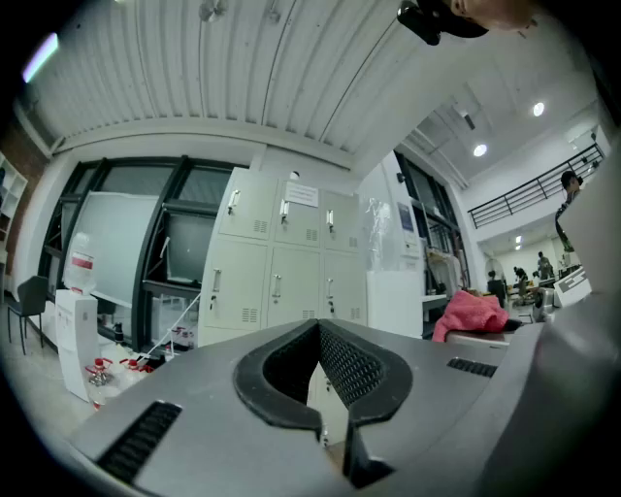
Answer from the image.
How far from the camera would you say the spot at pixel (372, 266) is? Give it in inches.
38.5 in
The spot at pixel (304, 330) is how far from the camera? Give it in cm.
9.1 cm
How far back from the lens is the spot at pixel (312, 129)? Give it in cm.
145.8 cm
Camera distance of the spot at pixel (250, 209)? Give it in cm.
75.9 cm
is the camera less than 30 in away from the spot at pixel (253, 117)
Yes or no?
No
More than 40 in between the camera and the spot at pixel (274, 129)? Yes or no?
Yes
